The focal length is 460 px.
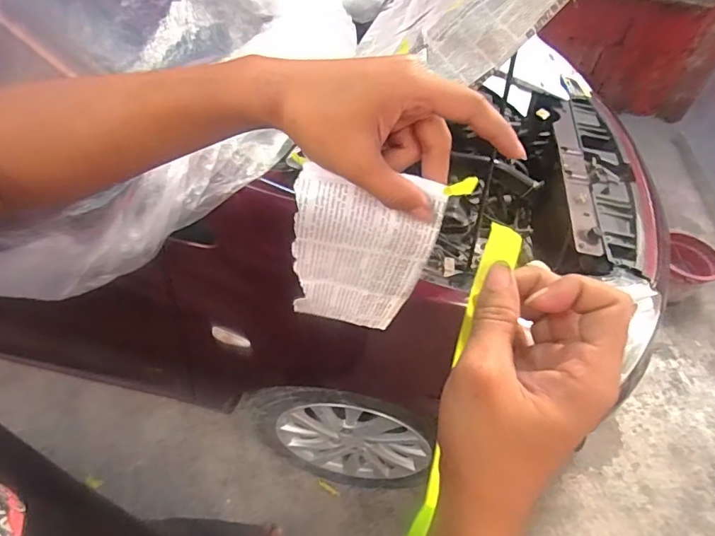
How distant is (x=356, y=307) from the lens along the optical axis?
433 millimetres

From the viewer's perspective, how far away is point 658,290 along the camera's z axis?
105.9cm

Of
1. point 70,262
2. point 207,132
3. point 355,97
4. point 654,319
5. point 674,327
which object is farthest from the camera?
point 674,327

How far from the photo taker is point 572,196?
50.27 inches

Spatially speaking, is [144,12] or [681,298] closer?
[144,12]

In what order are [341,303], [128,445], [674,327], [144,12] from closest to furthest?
[341,303] → [144,12] → [128,445] → [674,327]

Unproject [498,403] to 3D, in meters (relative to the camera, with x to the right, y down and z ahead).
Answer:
(0.065, 0.062, 0.213)

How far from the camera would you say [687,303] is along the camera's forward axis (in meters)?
2.02

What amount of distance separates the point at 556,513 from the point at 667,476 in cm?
40.6

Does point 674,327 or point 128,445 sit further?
point 674,327

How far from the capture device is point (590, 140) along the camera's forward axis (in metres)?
1.52

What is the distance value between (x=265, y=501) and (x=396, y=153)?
1393 millimetres

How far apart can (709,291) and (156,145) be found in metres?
2.46

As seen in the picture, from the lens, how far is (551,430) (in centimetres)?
21.0

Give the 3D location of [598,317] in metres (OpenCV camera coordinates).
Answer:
(0.115, 0.023, 0.221)

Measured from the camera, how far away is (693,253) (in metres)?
1.92

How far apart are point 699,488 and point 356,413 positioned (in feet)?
3.96

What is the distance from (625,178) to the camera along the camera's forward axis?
138.4cm

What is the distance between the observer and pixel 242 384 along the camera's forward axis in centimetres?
117.7

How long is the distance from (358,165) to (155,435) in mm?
1540

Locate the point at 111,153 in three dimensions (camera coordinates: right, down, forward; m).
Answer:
(-0.169, -0.079, 0.320)

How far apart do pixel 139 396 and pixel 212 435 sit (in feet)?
1.03

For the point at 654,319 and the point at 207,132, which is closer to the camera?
the point at 207,132
